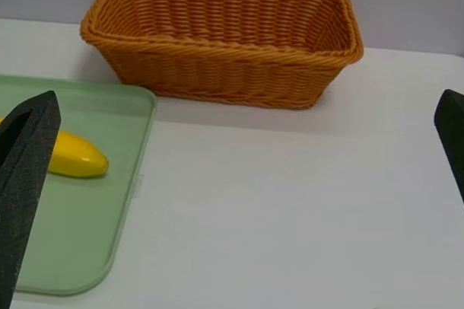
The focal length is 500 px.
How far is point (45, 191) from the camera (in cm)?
43.9
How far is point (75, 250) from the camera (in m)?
0.39
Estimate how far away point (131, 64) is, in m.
0.52
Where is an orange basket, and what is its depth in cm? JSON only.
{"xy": [265, 58], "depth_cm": 47.7}
